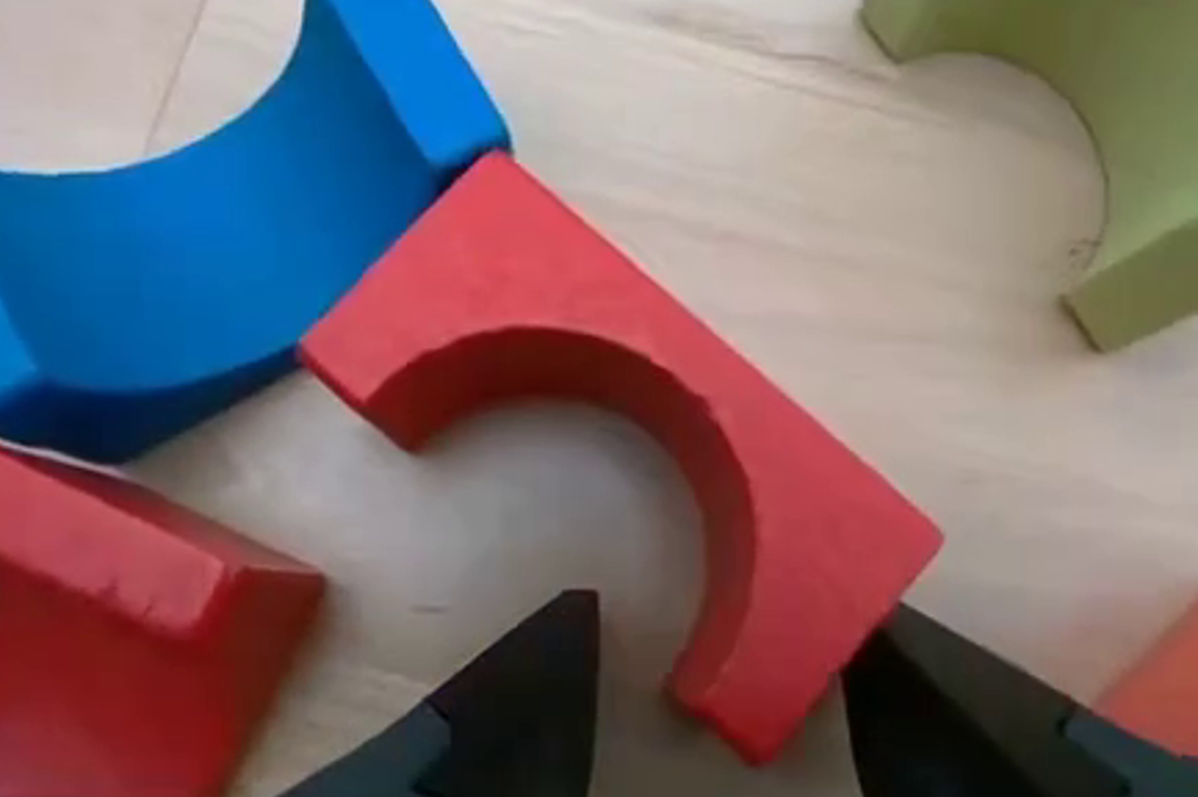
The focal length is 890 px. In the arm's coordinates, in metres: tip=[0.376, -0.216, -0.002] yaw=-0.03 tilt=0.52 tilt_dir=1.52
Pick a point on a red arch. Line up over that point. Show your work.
Red arch: at (502, 311)
Where the gripper would land: (719, 617)
Gap right in the image ≈ -0.023 m
Gap up in the image ≈ 0.028 m
Image right, in the arm's axes = (cos(yaw), sin(yaw)) = (cos(-0.03), sin(-0.03)) = (1.000, -0.030)
Image up, in the arm's axes = (-sin(yaw), cos(yaw)) = (0.030, 1.000)
Move = gap right × image right + gap up × image up = -0.023 × (1.000, -0.030) + 0.028 × (0.030, 1.000) = (-0.022, 0.029) m
Target = tip + move = (0.376, -0.216) + (-0.022, 0.029) = (0.354, -0.187) m
Distance to move = √((-0.022)² + 0.029²) = 0.036 m
Already lined up (within 0.02 m)? 0.036 ≥ 0.02, so no
